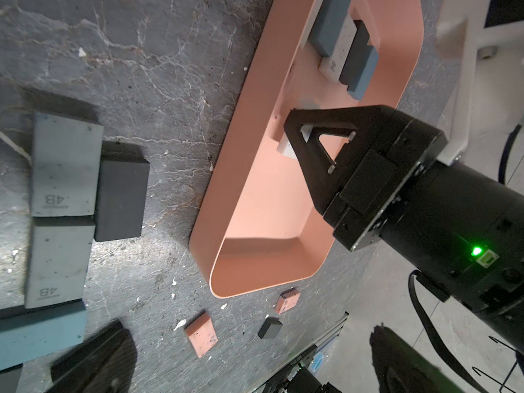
If a background remover erased everything farther away than the nearer of the pink eraser located at (x=201, y=332) and the grey eraser located at (x=66, y=152), would the pink eraser located at (x=201, y=332) survive? no
Lowering the maximum range of a depth filter until one of the pink eraser located at (x=201, y=332) or the grey eraser located at (x=66, y=152) is dropped, which goes first? the pink eraser
To keep a tool well away from the pink eraser located at (x=201, y=332), on which side of the small white eraser located at (x=331, y=64) should it wait, right or left in the image? right
From this camera angle, which side of the grey eraser located at (x=66, y=152) should you avoid searching to find the pink eraser located at (x=201, y=332): left or right? left
Viewing this photo upside down, on which side of the grey eraser located at (x=66, y=152) does the small white eraser located at (x=331, y=64) appear: left or right? left
